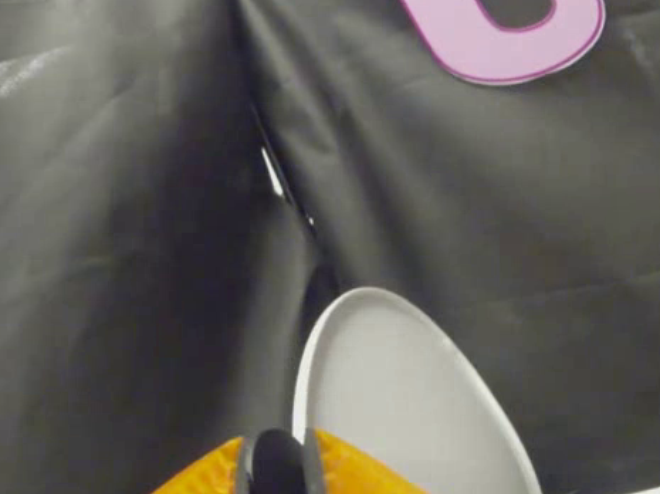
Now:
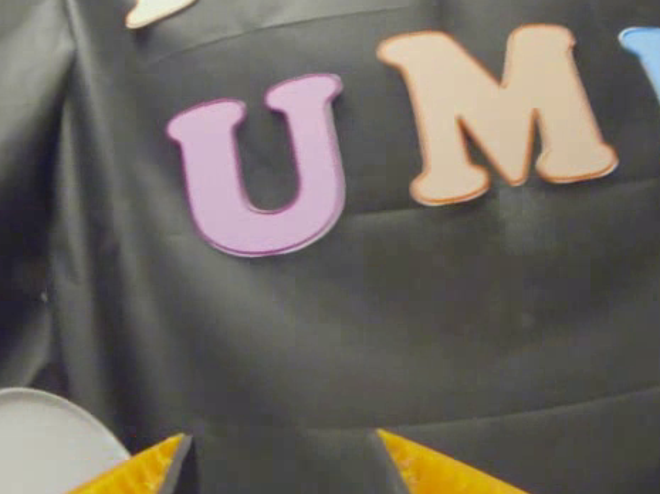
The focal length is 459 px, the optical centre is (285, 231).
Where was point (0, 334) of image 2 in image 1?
[243, 247]
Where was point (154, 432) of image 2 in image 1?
[458, 326]
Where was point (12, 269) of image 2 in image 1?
[238, 155]
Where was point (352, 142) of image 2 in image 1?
out of view
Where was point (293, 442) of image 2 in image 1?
[628, 295]
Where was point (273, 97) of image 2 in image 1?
out of view
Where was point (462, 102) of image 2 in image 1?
out of view
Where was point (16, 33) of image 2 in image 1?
out of view
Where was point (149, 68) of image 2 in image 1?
out of view
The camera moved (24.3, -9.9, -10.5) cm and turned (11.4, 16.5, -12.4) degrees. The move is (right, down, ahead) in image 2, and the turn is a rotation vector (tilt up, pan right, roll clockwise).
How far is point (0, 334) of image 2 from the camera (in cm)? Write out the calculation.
In image 1: (243, 247)
Lens distortion: too large to triangulate
Depth by eye ≈ 60.7 cm
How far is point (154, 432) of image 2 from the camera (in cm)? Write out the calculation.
In image 1: (458, 326)
Lens distortion: too large to triangulate
Depth by eye ≈ 67.8 cm
